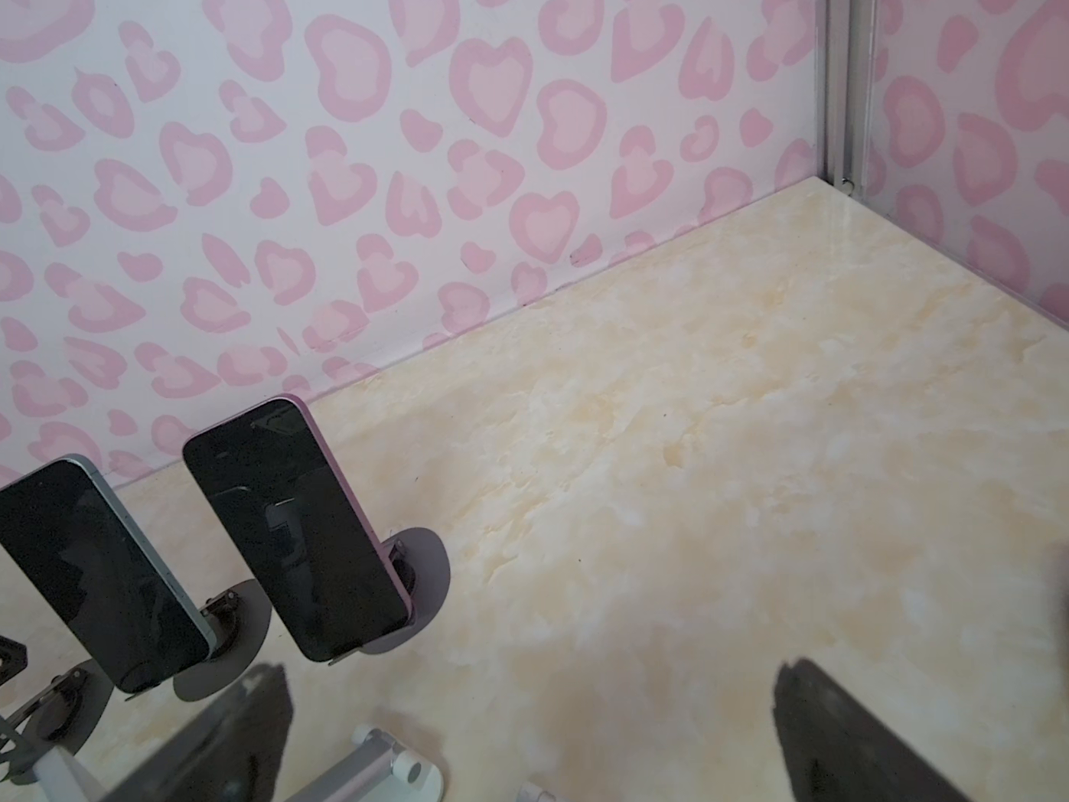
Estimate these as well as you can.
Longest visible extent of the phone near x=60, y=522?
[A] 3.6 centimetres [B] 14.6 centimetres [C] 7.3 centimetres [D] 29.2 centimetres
[B]
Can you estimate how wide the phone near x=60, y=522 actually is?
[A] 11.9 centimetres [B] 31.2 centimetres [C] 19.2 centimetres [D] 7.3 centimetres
[D]
